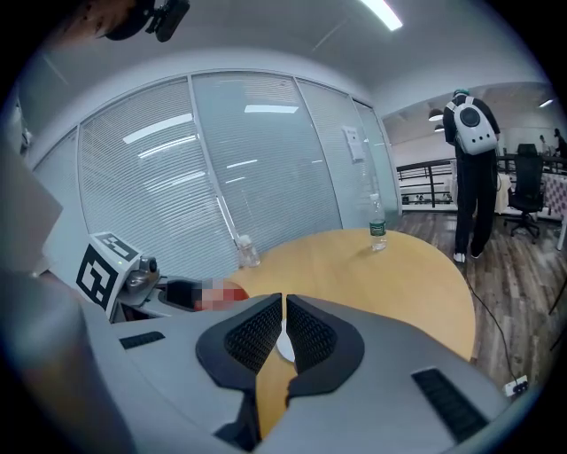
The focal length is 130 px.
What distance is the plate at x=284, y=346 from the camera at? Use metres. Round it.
Looks like 0.25 m.
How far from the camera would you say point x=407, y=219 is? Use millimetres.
Looks like 2082 mm.
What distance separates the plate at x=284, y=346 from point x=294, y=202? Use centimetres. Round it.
My estimate is 100 cm.
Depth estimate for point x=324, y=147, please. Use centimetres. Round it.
I'd say 124 cm.
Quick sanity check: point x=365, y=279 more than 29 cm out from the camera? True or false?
true
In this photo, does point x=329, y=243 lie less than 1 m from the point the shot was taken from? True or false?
true
